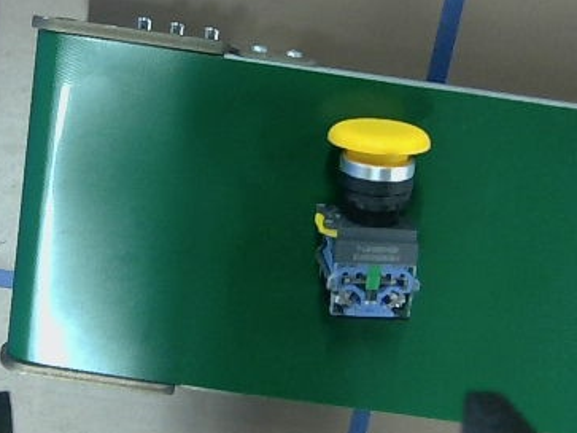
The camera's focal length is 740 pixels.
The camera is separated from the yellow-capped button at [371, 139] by 0.30 metres.
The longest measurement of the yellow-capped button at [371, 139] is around 0.04 metres.
